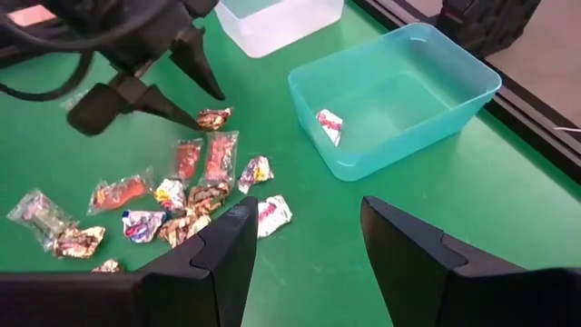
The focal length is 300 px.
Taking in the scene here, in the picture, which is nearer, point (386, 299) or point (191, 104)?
point (386, 299)

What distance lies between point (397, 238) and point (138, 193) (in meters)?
0.306

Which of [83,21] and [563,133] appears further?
[563,133]

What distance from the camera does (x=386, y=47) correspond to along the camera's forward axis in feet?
1.139

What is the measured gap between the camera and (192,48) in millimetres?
295

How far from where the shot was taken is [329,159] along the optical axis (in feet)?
0.988

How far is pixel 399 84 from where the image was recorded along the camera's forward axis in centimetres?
37.7

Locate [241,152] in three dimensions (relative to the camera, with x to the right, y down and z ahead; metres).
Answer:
(-0.055, -0.013, 0.343)

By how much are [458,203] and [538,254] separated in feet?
0.243

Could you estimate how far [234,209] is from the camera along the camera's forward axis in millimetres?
92

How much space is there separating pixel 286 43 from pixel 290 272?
0.326m

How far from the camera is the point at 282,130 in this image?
1.168ft

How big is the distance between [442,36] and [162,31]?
0.291 metres

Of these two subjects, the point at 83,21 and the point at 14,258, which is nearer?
the point at 83,21

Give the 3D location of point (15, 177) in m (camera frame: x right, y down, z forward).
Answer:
(-0.322, 0.017, 0.346)

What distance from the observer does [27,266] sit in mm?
285

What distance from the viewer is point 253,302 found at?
0.836 ft

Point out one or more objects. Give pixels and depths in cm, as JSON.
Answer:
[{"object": "teal translucent rectangular plastic bin", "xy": [399, 95], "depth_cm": 36.8}]
